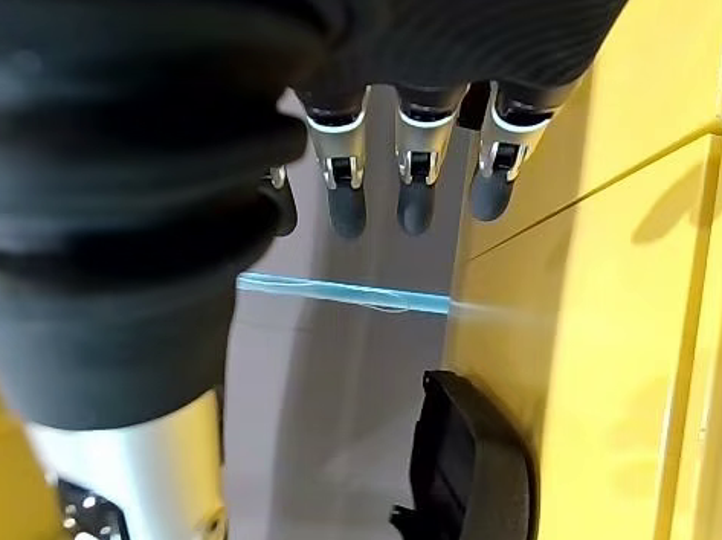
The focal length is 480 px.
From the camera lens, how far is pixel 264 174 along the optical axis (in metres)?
0.067

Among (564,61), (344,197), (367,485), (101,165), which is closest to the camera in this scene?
(101,165)

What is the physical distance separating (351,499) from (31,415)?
773mm

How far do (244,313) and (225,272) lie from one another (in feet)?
2.437

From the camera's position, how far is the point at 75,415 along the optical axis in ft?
0.204

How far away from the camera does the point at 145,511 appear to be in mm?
72

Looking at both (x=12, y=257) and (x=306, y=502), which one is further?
(x=306, y=502)

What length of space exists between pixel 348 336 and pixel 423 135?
63.7 cm

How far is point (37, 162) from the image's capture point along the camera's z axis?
0.050 m

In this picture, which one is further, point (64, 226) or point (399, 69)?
point (399, 69)

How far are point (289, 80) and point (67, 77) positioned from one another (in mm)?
24

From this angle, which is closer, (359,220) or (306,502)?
(359,220)

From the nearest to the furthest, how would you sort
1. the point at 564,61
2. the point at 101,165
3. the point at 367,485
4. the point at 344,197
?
1. the point at 101,165
2. the point at 564,61
3. the point at 344,197
4. the point at 367,485

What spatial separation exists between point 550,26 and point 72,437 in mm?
89

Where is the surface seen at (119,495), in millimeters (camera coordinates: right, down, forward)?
(-35, 33, 70)

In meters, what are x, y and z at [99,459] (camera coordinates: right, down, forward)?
(-0.036, 0.026, 0.067)

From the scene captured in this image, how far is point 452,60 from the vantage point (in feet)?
0.258

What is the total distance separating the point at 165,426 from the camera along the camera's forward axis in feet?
0.220

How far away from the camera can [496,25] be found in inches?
2.89

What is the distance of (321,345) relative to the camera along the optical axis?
2.537 feet

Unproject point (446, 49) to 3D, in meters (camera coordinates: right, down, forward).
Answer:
(0.013, -0.034, 0.077)

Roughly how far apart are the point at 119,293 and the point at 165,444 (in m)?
0.026

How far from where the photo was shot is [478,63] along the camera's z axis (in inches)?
3.12
